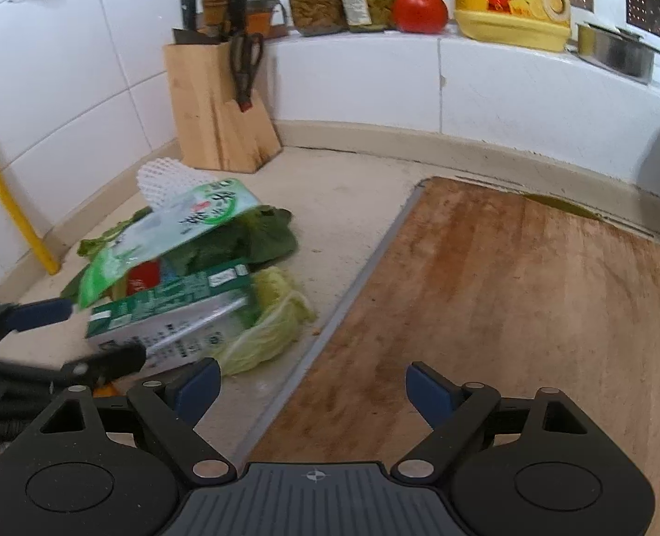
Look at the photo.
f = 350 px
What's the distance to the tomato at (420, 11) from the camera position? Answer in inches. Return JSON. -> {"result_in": 13}
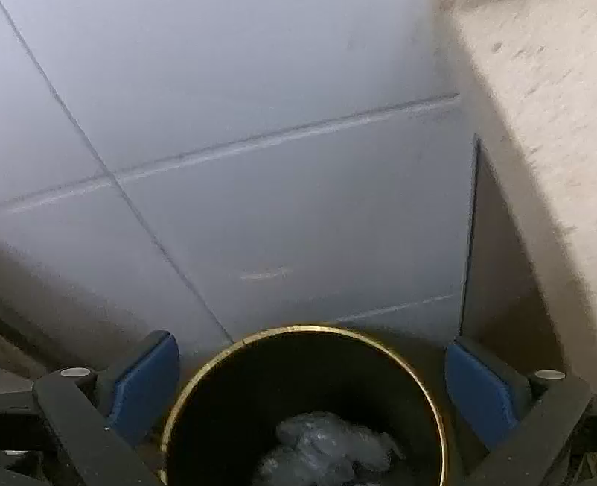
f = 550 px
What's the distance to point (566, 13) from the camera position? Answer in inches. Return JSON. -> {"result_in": 9}
